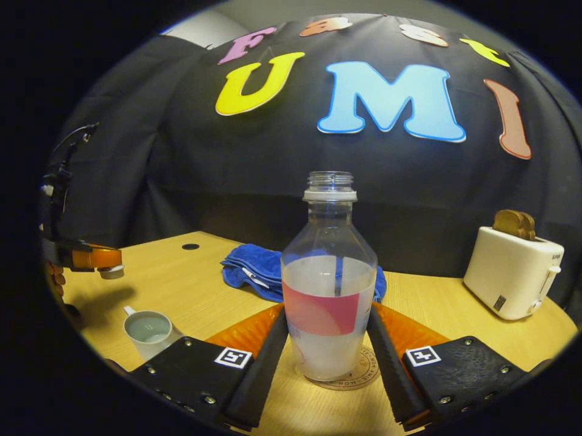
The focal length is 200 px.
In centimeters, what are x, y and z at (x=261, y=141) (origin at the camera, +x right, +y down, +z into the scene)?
(-9.1, -24.3, 51.4)

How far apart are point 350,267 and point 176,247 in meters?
0.62

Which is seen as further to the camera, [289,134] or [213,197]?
[213,197]

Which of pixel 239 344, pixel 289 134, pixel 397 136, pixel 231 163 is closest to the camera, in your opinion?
pixel 239 344

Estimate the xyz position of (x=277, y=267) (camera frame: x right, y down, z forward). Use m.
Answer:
(-0.028, 0.107, 0.362)

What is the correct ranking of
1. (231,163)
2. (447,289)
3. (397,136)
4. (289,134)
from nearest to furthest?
(447,289)
(397,136)
(289,134)
(231,163)

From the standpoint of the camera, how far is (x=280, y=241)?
0.53 m

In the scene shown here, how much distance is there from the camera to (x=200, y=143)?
63.3 centimetres

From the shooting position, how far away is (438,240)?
0.34m

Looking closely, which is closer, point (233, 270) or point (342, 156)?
point (233, 270)

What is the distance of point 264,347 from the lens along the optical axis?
0.08m

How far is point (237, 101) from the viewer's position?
0.54 meters

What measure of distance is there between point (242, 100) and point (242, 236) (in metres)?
0.51

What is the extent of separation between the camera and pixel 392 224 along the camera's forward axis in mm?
387

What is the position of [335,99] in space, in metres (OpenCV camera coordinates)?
(0.096, -0.348, 0.408)

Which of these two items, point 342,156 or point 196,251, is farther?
point 196,251

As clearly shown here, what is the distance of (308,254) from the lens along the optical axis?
3.63 inches

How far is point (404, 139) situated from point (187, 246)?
2.251ft

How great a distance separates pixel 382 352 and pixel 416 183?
1.284 ft

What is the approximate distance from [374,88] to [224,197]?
22.06 inches

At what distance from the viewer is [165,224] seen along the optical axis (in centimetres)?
79.1

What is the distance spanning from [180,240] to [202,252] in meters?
0.19

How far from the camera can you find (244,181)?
55.3 cm
